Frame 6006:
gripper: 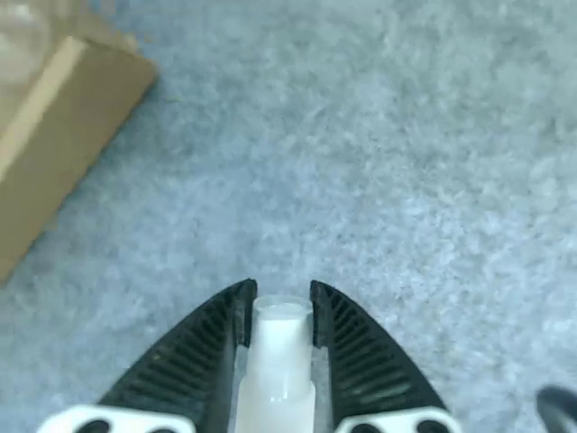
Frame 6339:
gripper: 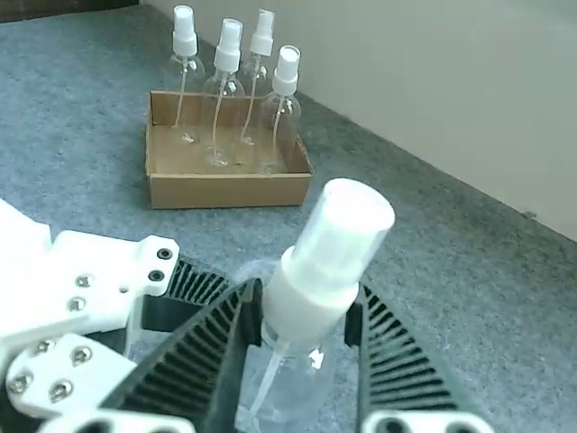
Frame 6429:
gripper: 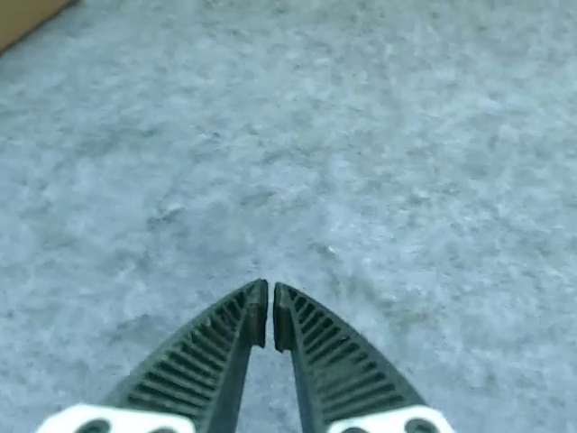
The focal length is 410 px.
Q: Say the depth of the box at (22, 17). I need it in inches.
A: 9
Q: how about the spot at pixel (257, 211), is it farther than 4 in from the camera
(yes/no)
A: Yes
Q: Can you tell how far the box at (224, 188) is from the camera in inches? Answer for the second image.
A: 15
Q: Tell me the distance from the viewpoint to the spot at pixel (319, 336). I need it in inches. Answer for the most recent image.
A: 4
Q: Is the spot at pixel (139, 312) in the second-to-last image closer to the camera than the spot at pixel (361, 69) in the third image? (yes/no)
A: Yes
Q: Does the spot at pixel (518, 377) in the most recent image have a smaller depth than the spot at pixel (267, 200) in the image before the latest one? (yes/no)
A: Yes
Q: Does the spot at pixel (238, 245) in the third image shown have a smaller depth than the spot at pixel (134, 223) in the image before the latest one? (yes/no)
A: Yes
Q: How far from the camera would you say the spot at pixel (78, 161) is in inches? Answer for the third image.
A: 8
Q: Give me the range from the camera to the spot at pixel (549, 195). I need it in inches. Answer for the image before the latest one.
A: 18
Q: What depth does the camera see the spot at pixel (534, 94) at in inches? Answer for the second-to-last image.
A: 17
